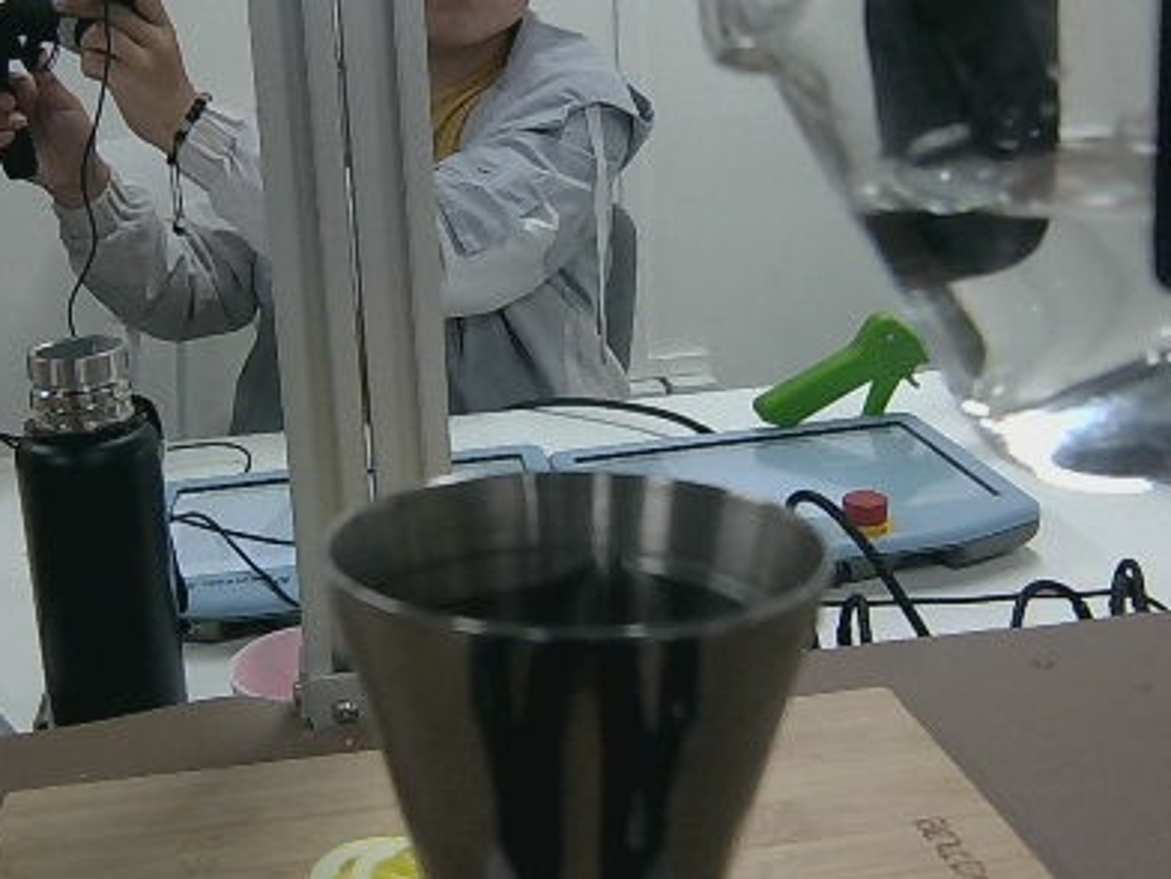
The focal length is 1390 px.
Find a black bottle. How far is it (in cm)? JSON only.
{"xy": [88, 458], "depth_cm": 67.3}
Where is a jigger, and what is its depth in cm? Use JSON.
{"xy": [572, 641], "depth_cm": 13.3}
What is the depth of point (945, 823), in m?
0.446
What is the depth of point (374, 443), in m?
0.525
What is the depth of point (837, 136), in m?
0.173
